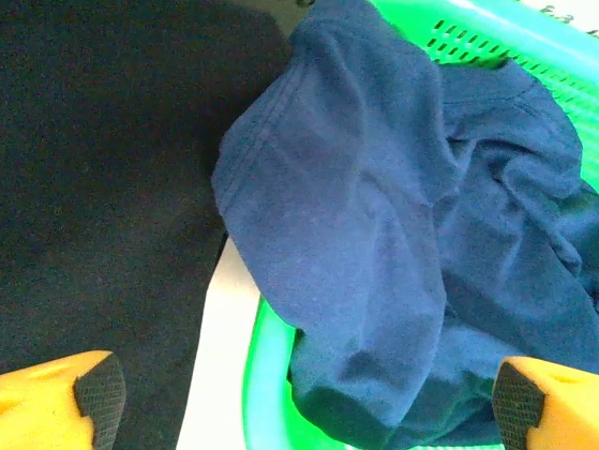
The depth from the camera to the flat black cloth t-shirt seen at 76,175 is 128 millimetres.
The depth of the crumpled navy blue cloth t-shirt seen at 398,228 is 212 millimetres.
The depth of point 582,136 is 293 millimetres.
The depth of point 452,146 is 250 millimetres.
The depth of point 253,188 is 145 millimetres.
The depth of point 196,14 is 144 millimetres.
